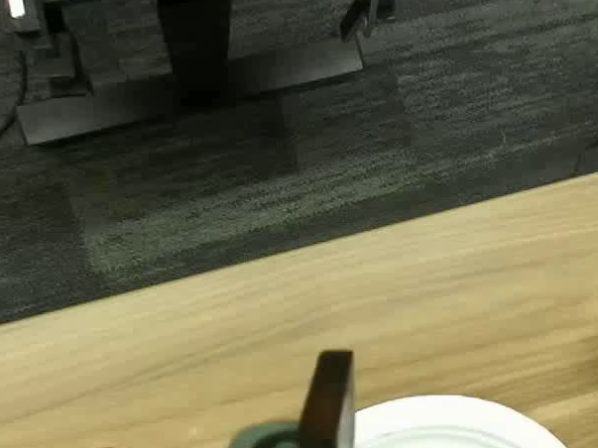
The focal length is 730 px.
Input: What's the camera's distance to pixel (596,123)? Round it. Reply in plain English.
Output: The range from the camera to pixel (596,123) is 152 centimetres.
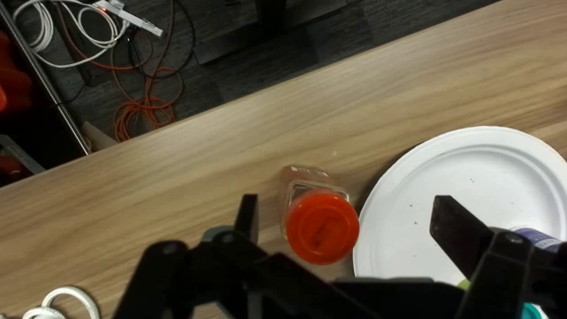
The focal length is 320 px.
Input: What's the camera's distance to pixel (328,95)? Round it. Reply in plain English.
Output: The range from the camera to pixel (328,95) is 29 centimetres.
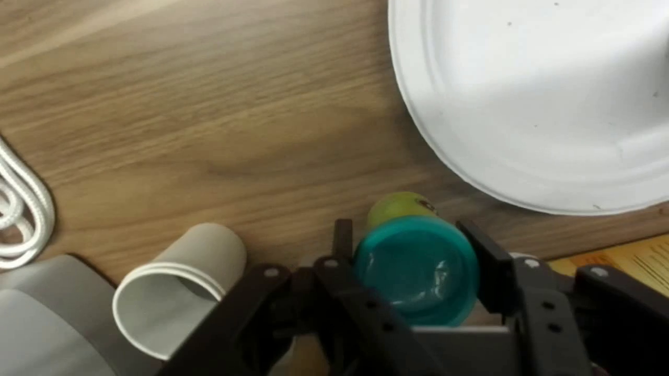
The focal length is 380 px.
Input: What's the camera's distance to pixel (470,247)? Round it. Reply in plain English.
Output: The range from the camera to pixel (470,247) is 14 centimetres.
